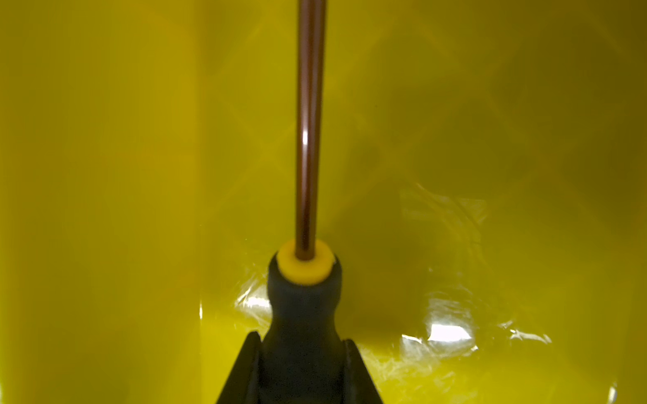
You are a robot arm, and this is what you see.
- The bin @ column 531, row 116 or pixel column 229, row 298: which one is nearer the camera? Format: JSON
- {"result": "bin @ column 531, row 116"}
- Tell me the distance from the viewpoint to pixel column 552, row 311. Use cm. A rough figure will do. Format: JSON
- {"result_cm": 10}
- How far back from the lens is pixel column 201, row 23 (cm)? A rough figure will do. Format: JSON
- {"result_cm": 9}
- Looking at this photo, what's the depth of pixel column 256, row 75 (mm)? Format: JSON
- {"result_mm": 93}
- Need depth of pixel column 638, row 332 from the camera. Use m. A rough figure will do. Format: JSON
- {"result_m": 0.09}
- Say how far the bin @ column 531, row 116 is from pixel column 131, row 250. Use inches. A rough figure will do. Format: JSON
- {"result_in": 5}
